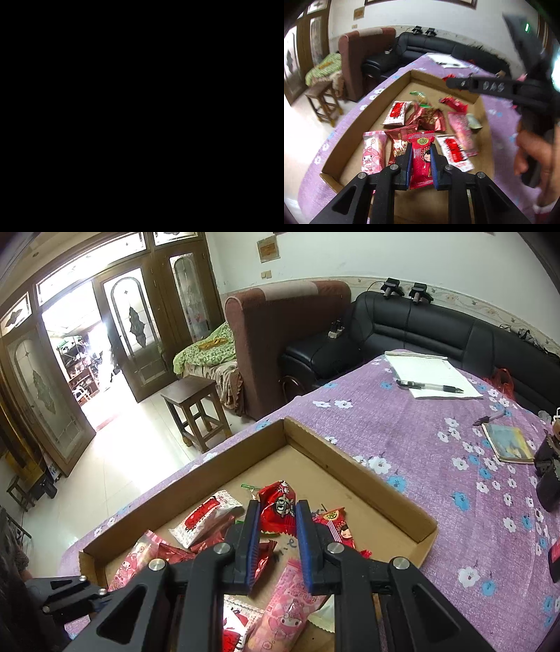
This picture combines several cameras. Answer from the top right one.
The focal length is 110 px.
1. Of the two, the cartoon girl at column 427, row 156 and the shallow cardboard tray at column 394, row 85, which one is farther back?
The shallow cardboard tray
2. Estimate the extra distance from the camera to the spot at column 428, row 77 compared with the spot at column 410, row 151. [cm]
About 16.4 centimeters
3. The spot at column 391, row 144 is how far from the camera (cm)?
About 15.3 centimeters
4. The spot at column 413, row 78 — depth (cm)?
About 27.8 centimeters
